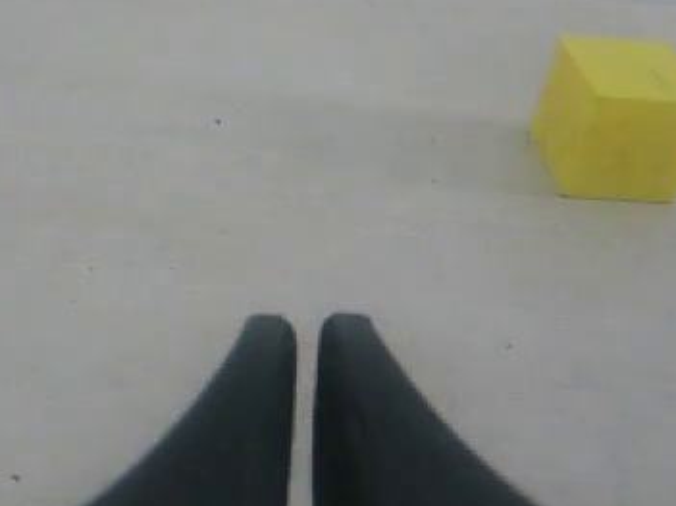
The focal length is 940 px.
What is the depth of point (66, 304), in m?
0.369
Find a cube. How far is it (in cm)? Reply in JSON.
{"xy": [624, 112], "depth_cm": 45.0}
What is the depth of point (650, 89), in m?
0.457
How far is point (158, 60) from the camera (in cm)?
54.0
